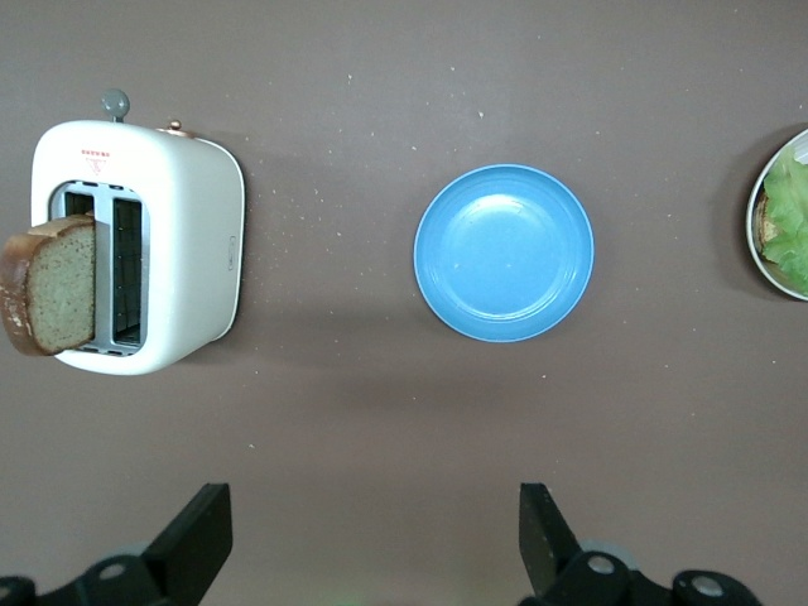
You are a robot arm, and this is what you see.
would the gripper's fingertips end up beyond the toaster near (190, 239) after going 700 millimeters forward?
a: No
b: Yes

b

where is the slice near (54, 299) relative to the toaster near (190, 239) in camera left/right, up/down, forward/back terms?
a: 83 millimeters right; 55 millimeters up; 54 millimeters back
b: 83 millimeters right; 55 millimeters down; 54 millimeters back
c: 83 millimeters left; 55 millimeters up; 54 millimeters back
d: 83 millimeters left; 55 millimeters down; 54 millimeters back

d

